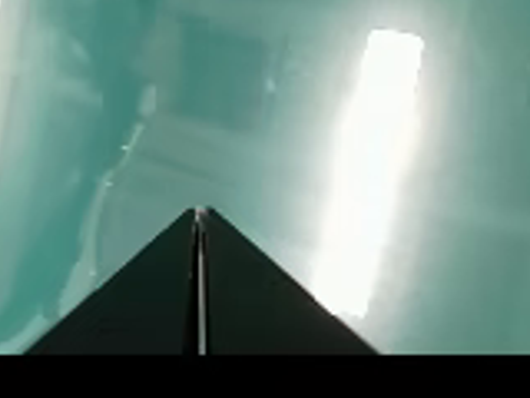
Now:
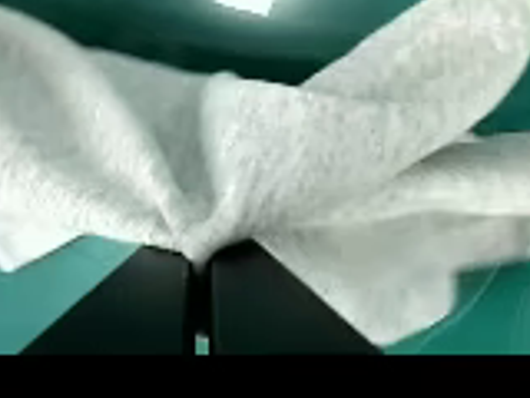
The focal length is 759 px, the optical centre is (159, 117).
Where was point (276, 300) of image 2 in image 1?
on the gripper
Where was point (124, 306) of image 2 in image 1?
on the gripper
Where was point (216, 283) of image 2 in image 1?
on the gripper
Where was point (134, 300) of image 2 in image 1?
on the gripper
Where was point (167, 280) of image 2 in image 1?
on the gripper
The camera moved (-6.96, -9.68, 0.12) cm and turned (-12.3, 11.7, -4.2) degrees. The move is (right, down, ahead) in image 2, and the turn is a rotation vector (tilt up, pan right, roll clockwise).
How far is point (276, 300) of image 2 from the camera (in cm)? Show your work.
Match in image 1: it moves with the camera, so can't triangulate
Depth ≈ 11.9 cm
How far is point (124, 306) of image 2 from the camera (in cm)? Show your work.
Match in image 1: it moves with the camera, so can't triangulate
Depth ≈ 11.8 cm
